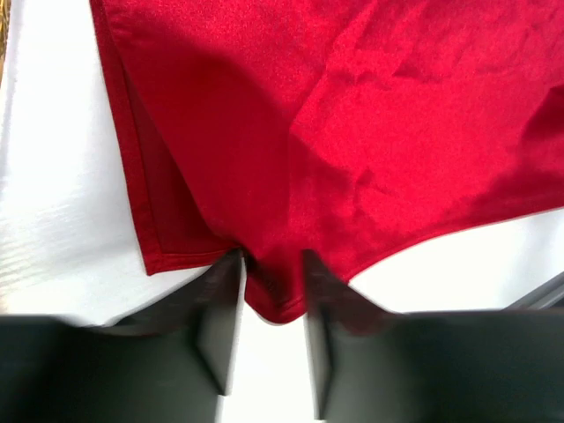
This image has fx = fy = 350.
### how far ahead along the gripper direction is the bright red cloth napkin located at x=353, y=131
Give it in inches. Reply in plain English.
The approach-axis offset between the TCP and the bright red cloth napkin located at x=353, y=131 is 3.8 inches.

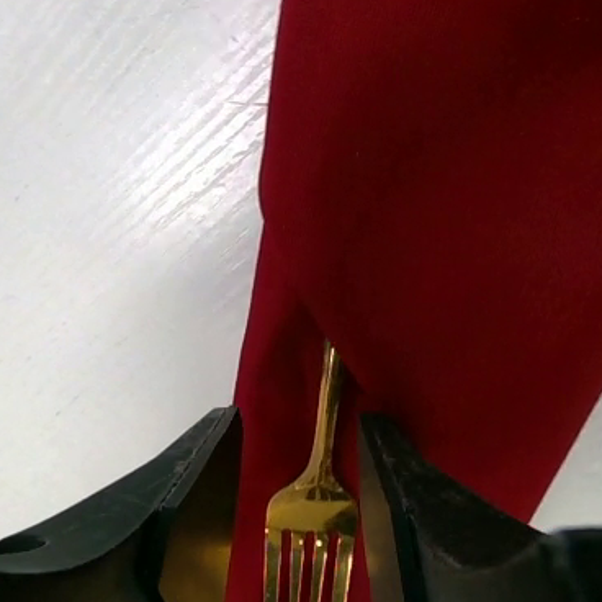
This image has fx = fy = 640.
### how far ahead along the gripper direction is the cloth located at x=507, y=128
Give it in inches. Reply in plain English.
The approach-axis offset between the TCP and the cloth located at x=507, y=128 is 1.1 inches.

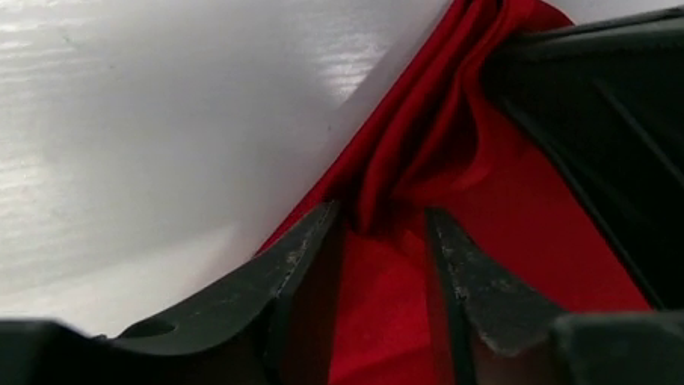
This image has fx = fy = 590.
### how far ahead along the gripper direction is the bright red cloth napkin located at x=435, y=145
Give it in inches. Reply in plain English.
The approach-axis offset between the TCP and the bright red cloth napkin located at x=435, y=145 is 0.8 inches.

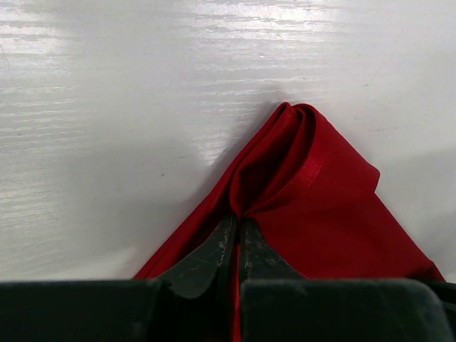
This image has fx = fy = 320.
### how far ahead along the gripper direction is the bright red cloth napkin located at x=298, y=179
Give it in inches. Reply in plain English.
The approach-axis offset between the TCP and the bright red cloth napkin located at x=298, y=179 is 0.6 inches.

